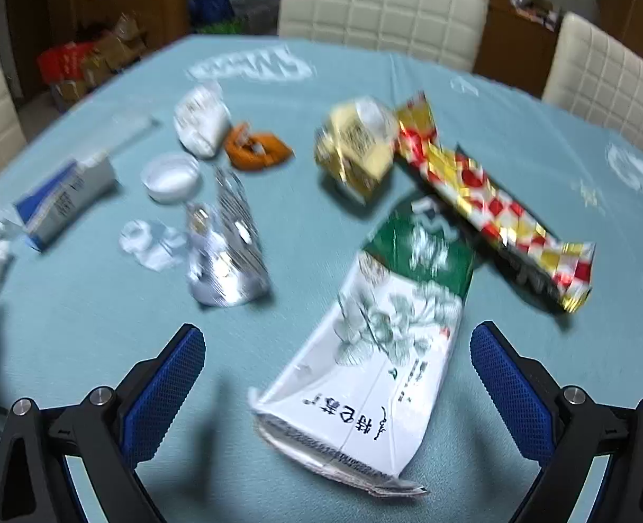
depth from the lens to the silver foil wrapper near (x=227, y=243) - 0.163 meters
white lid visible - yes
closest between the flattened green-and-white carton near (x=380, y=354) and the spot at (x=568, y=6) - the flattened green-and-white carton near (x=380, y=354)
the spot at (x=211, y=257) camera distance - 0.166 meters
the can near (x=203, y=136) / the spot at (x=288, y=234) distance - not found
